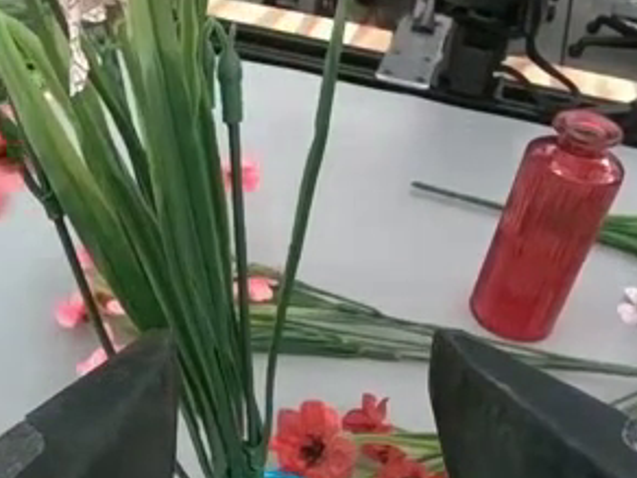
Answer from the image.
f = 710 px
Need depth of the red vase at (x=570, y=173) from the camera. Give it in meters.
0.367 m
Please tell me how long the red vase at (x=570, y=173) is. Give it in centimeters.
13.6 cm
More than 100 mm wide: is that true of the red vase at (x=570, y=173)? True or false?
false
